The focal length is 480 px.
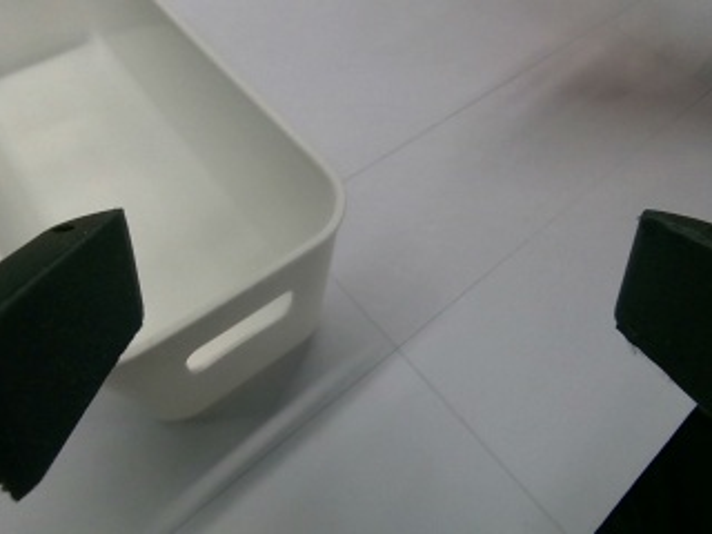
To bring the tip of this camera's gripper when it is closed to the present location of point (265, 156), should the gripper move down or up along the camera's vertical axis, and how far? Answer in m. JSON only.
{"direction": "up", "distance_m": 0.039}

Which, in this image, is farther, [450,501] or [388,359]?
[388,359]

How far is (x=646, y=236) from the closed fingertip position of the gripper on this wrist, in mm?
53

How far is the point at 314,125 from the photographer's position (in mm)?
294

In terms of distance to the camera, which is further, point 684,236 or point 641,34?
point 641,34

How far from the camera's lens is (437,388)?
22.1 cm

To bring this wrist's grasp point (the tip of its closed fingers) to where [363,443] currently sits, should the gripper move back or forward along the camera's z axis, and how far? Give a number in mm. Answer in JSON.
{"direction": "forward", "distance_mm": 98}

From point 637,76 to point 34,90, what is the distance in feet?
1.312

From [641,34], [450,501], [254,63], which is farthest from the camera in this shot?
[641,34]

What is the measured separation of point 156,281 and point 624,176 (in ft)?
0.899

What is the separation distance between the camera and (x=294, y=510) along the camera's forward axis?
0.624ft

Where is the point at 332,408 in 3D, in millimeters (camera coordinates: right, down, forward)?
(-10, 62, 212)

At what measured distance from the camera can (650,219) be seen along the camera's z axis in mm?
81

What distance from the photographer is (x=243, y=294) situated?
136 millimetres

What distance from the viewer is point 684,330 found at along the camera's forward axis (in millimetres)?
77

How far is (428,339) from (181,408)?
11.4cm

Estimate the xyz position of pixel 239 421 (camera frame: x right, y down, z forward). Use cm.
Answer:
(-5.0, 6.6, 20.5)

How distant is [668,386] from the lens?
0.231 m

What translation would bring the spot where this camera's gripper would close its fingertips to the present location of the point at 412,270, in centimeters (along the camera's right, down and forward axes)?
(2.6, 0.6, 14.2)

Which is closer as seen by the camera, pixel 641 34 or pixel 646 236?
pixel 646 236

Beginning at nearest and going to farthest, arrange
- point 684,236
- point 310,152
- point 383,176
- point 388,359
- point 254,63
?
point 684,236, point 310,152, point 388,359, point 383,176, point 254,63

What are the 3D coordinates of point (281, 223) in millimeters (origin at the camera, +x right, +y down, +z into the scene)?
(-35, -20, 223)

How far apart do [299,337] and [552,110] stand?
9.07 inches

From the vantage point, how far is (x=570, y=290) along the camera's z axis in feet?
0.829

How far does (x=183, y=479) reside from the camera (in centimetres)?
19.2

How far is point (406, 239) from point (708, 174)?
20.2cm

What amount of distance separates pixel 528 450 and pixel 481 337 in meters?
0.054
